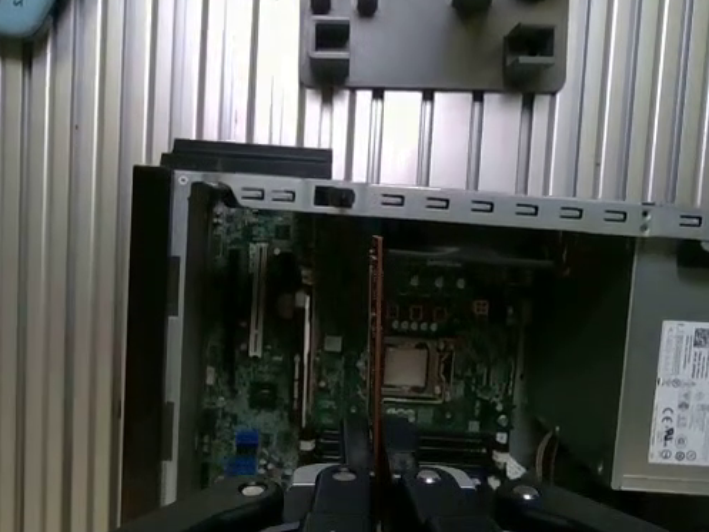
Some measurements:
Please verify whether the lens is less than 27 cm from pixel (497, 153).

no

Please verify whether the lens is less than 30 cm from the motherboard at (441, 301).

no

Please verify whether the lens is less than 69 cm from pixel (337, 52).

yes

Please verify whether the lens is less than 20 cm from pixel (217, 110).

no

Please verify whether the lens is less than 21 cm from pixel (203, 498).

yes

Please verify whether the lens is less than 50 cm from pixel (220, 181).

yes

